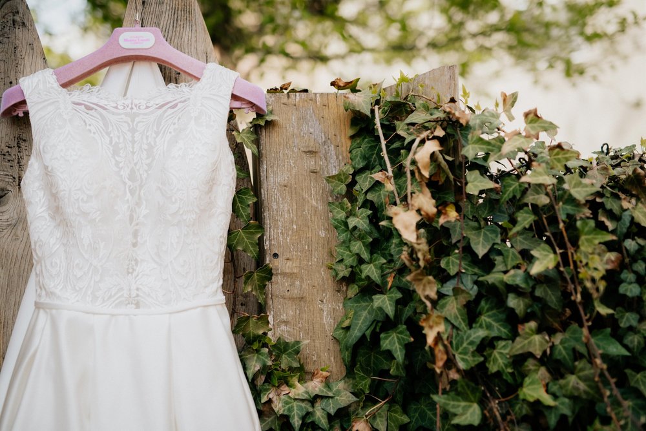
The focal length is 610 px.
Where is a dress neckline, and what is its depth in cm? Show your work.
Position in the image: (126, 98)
Opposite edges: (57, 89), (220, 66)
Span in the image = sqrt((220 - 57)^2 + (89 - 66)^2) = 165 px
Actual span ≈ 26.0 cm
Depth = focal length * actual span / span in the image = 610 * 26.0 / 165 = 96.1 cm
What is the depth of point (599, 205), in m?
0.917
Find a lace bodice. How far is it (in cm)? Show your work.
Position in the image: (128, 193)
Opposite edges: (117, 311), (138, 98)
Span in the image = sqrt((138 - 117)^2 + (311 - 98)^2) = 214 px
Actual span ≈ 32.2 cm
Depth = focal length * actual span / span in the image = 610 * 32.2 / 214 = 91.8 cm
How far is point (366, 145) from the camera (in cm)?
104.6
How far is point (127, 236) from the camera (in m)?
0.915
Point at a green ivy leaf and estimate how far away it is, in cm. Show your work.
Position in the image: (361, 316)
Opposite edges: (351, 345), (369, 294)
Span in the image = sqrt((369 - 351)^2 + (345 - 294)^2) = 54 px
Actual span ≈ 8.5 cm
Depth = focal length * actual span / span in the image = 610 * 8.5 / 54 = 96.0 cm
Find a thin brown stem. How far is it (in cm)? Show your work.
Position in the image: (385, 151)
Opposite edges: (375, 107), (398, 204)
Span in the image = sqrt((398 - 375)^2 + (204 - 107)^2) = 100 px
Actual span ≈ 16.3 cm
Depth = focal length * actual span / span in the image = 610 * 16.3 / 100 = 99.4 cm
